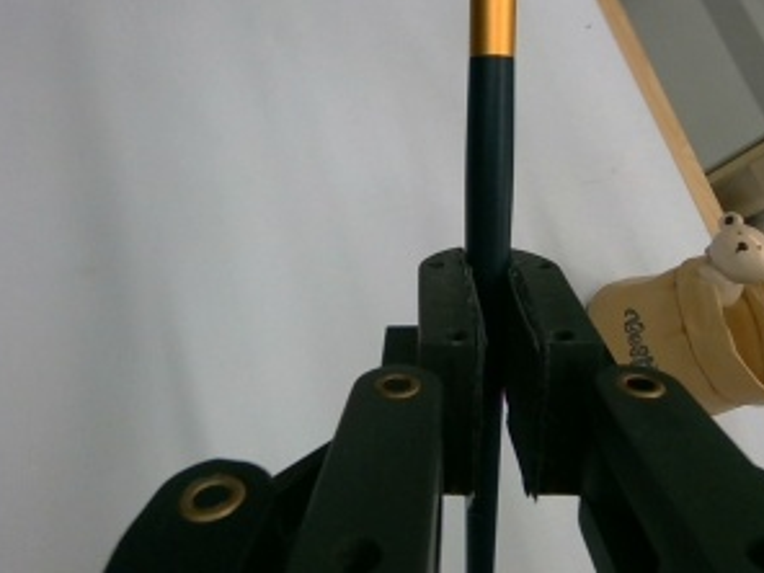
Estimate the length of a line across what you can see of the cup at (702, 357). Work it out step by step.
Physical span ≈ 7.2 cm
Endpoints: (674, 266), (720, 412)
Span in the image = sqrt((720 - 674)^2 + (412 - 266)^2) = 153 px
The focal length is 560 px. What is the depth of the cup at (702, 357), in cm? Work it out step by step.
Depth = focal length * physical span / span in the image = 560 * 7.2 / 153 = 26.4 cm
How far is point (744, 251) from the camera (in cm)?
24.3
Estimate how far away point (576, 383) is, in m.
0.069
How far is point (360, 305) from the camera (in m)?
0.236
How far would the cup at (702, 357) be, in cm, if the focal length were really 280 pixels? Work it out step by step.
Depth = focal length * physical span / span in the image = 280 * 7.2 / 153 = 13.2 cm
